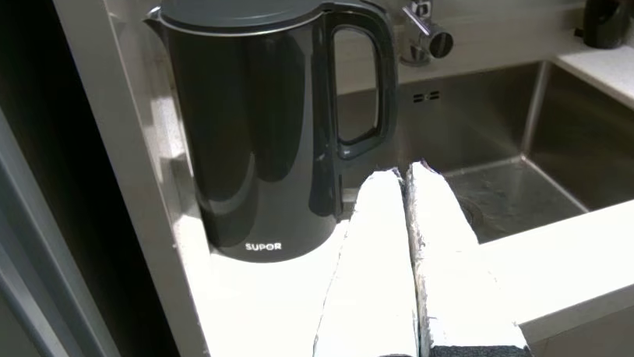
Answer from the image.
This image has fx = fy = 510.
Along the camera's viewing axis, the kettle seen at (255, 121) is 37.6 cm out.
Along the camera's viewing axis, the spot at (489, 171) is 95.3 cm out.
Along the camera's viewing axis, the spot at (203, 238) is 46.4 cm out.
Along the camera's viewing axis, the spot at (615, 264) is 45.8 cm out.
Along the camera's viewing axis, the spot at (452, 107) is 86.3 cm out.
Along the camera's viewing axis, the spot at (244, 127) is 37.7 cm out.
